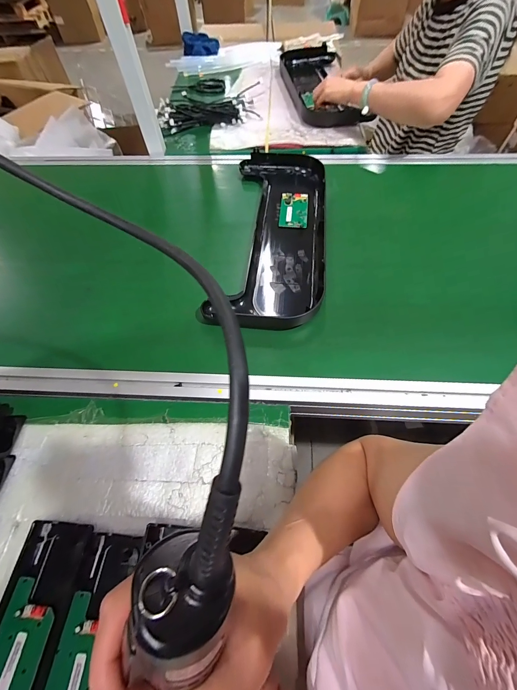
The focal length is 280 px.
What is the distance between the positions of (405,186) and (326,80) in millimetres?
350

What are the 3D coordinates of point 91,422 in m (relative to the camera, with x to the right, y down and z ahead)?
(-0.247, 0.114, 0.419)

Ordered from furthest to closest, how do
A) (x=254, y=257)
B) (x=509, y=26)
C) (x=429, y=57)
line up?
1. (x=429, y=57)
2. (x=509, y=26)
3. (x=254, y=257)

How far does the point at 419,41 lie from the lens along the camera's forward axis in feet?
2.560

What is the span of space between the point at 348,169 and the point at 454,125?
13.80 inches

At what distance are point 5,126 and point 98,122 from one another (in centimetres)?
63.3

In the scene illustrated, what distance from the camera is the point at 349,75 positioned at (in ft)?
2.816

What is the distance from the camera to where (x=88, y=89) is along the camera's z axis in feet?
5.937

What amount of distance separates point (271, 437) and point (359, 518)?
161 mm

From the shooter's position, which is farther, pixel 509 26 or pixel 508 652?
pixel 509 26

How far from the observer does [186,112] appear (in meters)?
0.846

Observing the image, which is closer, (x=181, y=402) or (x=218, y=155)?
(x=181, y=402)

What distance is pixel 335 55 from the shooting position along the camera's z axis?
103.5cm

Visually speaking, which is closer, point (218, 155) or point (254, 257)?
point (254, 257)

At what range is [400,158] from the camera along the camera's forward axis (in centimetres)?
77.2

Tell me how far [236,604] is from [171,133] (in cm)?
105.5

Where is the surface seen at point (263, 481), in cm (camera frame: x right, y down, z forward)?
(0.6, 17.8, 37.0)

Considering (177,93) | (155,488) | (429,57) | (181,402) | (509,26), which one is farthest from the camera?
(177,93)

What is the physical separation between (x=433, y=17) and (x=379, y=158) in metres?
0.368

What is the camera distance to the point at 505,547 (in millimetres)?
122

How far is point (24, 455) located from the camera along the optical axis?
39.4cm

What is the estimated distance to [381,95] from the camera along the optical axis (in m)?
0.661

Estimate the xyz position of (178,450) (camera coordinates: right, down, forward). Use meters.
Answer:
(-0.111, 0.146, 0.393)
